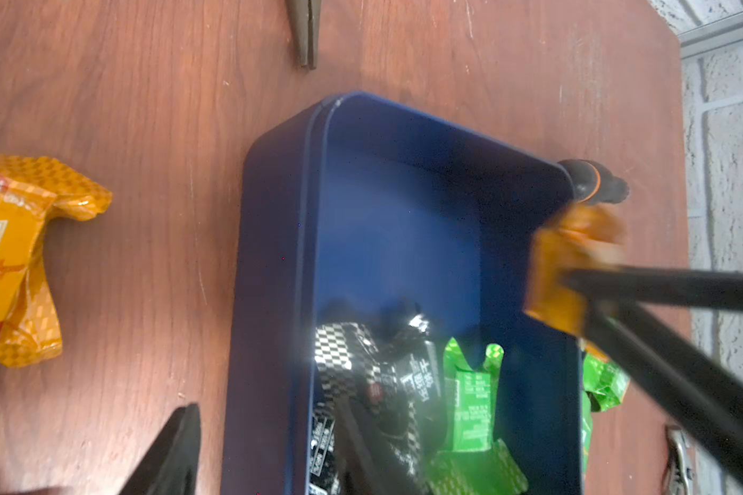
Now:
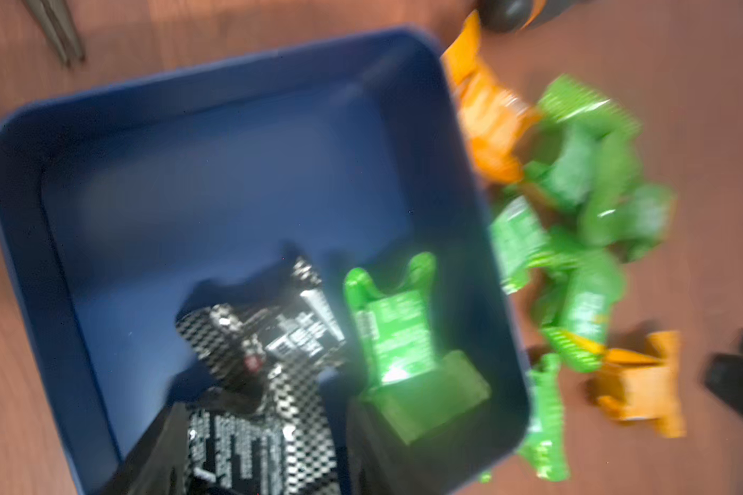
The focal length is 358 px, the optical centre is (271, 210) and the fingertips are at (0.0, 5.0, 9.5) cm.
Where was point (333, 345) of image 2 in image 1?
[434, 398]
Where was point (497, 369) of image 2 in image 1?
[533, 466]
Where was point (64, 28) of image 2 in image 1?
[314, 40]
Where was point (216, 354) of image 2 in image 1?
[333, 371]
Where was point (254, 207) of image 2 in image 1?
[390, 252]
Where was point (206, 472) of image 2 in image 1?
[316, 488]
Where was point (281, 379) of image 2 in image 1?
[412, 413]
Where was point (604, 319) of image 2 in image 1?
[586, 451]
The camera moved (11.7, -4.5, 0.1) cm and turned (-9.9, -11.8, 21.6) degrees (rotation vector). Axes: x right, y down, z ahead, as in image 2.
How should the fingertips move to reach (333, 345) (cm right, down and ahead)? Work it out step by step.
In image 1: (434, 398)
Lens distortion: small
Without the rotation = (434, 398) rotated by (9.9, 11.8, -21.6) degrees = (573, 256)
Disparity in x = 573 - 333 = 240 px
Pixels from centre = 573 - 271 = 302 px
Depth = (focal length * move right - pixels from centre * move ahead) / disparity = (358 * 11.7 - 302 * 0.1) / 240 = (4188.6 - 30.2) / 240 = 4158.4 / 240 = 17.3 cm
Right of the camera ≈ 3.0 cm
Down from the camera ≈ 6.1 cm
From the fingertips = (right, down, depth) - fingertips = (3.0, 6.1, 17.3) - (0.0, 5.0, 9.5) = (3.0, 1.1, 7.8) cm
Would closing now pinch that exact spot? no
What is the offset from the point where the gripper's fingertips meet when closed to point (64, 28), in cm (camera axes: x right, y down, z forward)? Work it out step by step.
In image 1: (314, 40)
Lens distortion: small
Without the rotation = (314, 40) rotated by (9.9, 11.8, -21.6) degrees = (310, -68)
Disparity in x = 310 - 64 = 246 px
Pixels from centre = 310 - 271 = 39 px
Depth = (focal length * move right - pixels from centre * move ahead) / disparity = (358 * 11.7 - 39 * 0.1) / 246 = (4188.6 - 3.9) / 246 = 4184.7 / 246 = 17.0 cm
Right of the camera ≈ -9.9 cm
Down from the camera ≈ -8.2 cm
From the fingertips = (right, down, depth) - fingertips = (-9.9, -8.2, 17.0) - (0.0, 5.0, 9.5) = (-9.9, -13.2, 7.5) cm
Would closing now pinch that exact spot? no
